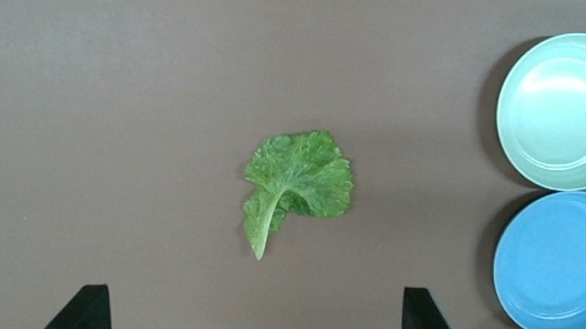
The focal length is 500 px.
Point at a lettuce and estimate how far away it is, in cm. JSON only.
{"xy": [299, 173], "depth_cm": 60.7}
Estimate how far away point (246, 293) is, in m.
0.639
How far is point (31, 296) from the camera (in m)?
0.620
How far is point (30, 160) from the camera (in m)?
0.603
